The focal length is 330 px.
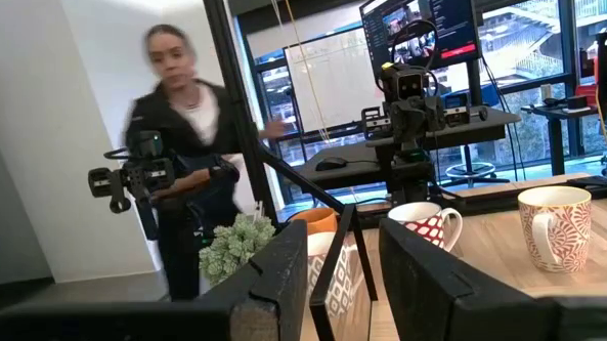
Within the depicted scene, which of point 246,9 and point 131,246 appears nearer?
point 131,246

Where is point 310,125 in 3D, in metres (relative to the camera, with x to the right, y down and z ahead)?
(0.079, -0.470, 3.502)

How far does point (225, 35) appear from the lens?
2.424 ft

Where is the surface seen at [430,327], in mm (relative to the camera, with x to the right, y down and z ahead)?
(27, 33, 69)

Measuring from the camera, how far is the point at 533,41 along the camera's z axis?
309.7 cm

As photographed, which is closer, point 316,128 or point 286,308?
point 286,308

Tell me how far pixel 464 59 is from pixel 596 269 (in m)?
0.74

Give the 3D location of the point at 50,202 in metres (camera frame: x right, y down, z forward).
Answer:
(-2.088, 0.264, 2.788)

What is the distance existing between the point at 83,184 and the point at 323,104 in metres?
2.24

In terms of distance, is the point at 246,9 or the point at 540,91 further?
the point at 246,9

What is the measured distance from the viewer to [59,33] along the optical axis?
235.4cm

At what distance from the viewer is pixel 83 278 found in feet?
9.75

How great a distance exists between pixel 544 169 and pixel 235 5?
340.4 centimetres

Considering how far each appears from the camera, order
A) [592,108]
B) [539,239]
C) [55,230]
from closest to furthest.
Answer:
[539,239] < [592,108] < [55,230]

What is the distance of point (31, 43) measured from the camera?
241.1cm

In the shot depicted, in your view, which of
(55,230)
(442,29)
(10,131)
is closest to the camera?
(442,29)

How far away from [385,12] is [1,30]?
2.74 m

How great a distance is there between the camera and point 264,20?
3.41 m

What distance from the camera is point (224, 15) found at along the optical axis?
0.74 meters

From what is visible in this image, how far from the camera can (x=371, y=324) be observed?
0.39 m

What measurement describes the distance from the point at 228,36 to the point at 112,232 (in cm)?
261.2

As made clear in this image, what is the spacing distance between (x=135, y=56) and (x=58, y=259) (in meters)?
1.89

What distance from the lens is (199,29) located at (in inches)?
120.63
